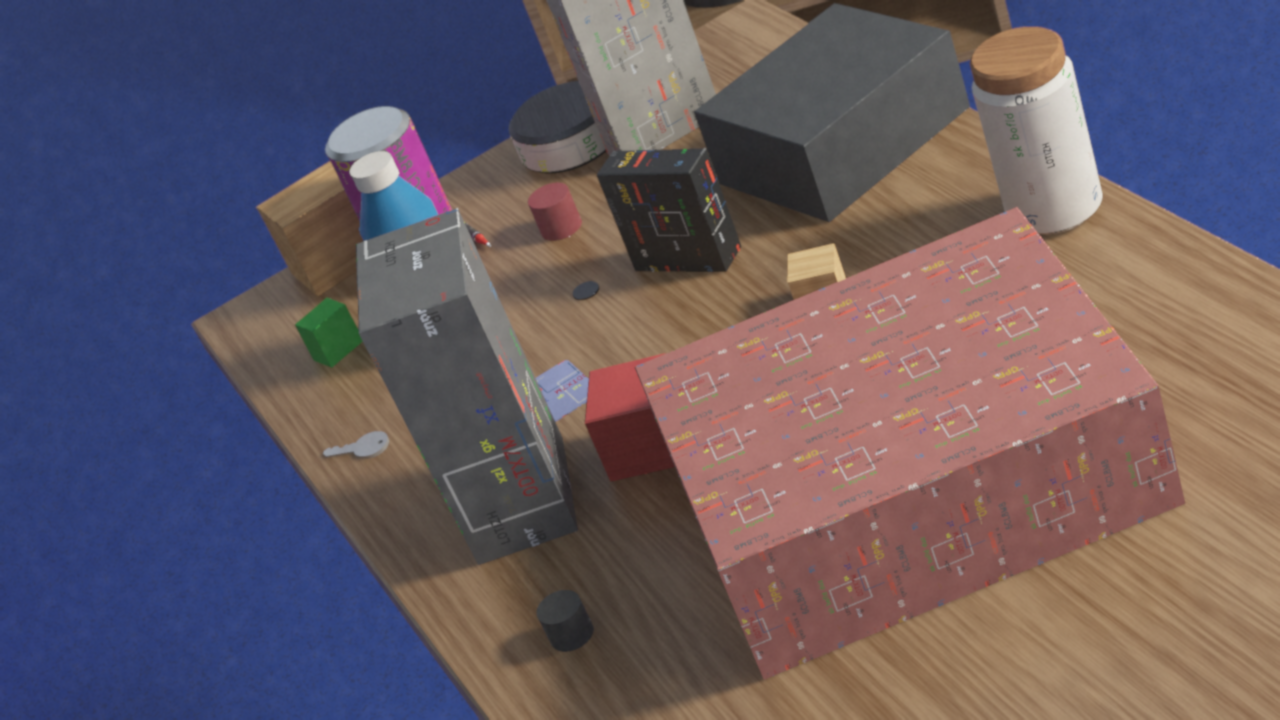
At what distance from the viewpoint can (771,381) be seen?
117.7 centimetres

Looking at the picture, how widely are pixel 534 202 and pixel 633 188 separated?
0.136 m

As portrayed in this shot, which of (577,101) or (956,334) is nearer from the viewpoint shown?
(956,334)

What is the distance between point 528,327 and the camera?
146.1 cm

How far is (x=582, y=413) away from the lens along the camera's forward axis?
1.361 m

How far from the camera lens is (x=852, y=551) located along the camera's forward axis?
3.557 feet

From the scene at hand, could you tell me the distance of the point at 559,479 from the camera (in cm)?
126.5

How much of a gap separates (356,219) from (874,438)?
0.602 m

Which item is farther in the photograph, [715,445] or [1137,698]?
[715,445]

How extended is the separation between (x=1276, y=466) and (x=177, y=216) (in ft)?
9.373

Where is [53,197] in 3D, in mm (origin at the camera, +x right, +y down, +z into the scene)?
(-1119, -310, 3931)

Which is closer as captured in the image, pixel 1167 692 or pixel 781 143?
pixel 1167 692

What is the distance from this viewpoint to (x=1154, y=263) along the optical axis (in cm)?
129.0

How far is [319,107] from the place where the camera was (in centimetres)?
386.1

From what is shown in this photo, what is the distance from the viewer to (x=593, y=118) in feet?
5.240

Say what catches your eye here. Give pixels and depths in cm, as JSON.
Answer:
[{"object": "cylinder", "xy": [554, 211], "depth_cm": 152.3}, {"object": "key", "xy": [362, 446], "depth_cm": 140.8}]

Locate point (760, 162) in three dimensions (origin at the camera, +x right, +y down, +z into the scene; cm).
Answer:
(8.5, -14.0, 146.0)

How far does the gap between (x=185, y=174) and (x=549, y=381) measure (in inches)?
101.29
